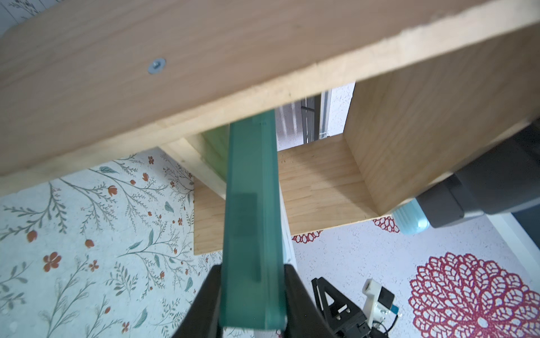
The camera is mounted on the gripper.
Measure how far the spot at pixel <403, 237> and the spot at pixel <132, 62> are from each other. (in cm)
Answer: 96.7
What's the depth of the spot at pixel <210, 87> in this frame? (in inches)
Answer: 2.9
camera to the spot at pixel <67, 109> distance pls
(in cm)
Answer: 9.9
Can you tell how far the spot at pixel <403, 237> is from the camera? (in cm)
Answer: 74.7
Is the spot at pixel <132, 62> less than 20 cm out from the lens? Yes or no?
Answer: Yes.
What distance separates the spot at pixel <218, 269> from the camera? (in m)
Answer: 0.086
